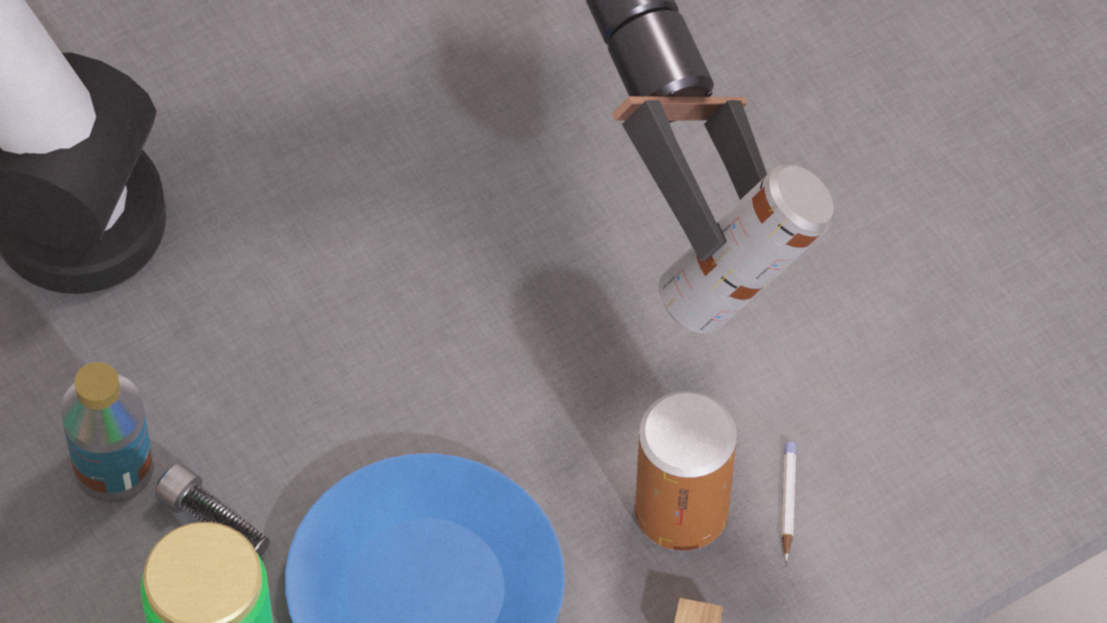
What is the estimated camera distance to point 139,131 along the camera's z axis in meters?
2.747

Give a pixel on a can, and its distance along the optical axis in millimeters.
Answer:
(685, 470), 2601 millimeters

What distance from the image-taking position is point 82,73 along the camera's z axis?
2726mm

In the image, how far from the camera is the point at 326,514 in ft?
8.850

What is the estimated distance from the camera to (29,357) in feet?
9.117

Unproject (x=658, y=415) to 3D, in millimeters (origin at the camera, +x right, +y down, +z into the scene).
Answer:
(71, 70, 2621)

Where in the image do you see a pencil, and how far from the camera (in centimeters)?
[788, 496], 272.0 centimeters

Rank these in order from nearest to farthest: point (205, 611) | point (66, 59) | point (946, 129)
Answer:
point (205, 611) → point (66, 59) → point (946, 129)

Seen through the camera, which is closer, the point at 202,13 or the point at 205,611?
the point at 205,611

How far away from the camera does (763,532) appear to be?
8.904 feet

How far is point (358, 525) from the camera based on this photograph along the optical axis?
8.873 feet

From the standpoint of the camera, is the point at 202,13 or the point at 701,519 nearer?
the point at 701,519

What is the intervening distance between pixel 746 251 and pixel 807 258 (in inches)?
12.04

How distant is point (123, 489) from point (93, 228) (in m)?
0.185

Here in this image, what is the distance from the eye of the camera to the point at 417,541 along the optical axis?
270.4 centimetres

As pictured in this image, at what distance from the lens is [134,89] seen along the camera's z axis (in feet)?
8.989

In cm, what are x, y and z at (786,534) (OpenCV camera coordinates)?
(16.3, 15.6, 270.5)

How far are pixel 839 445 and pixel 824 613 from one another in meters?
0.133

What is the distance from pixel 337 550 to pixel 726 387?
0.306 metres
